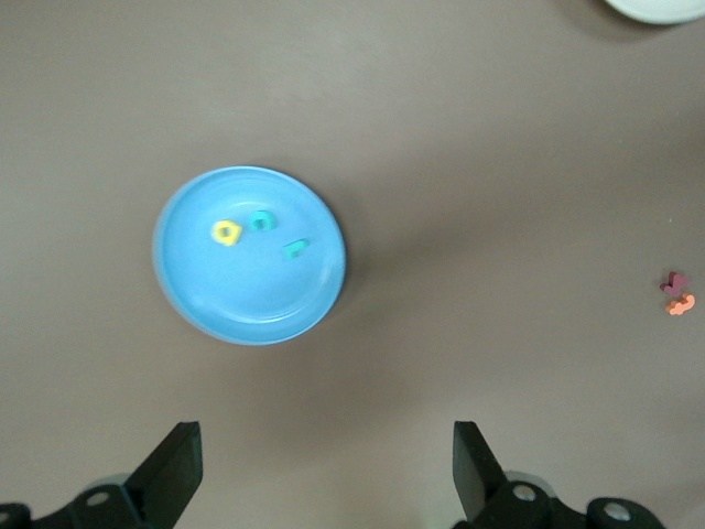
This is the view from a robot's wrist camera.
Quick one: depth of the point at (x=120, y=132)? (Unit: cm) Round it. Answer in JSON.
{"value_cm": 42}

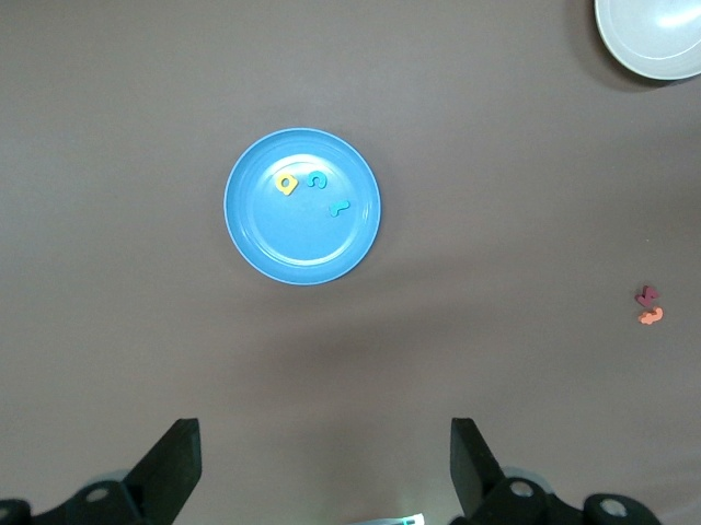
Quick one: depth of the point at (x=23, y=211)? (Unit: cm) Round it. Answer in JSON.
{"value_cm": 56}

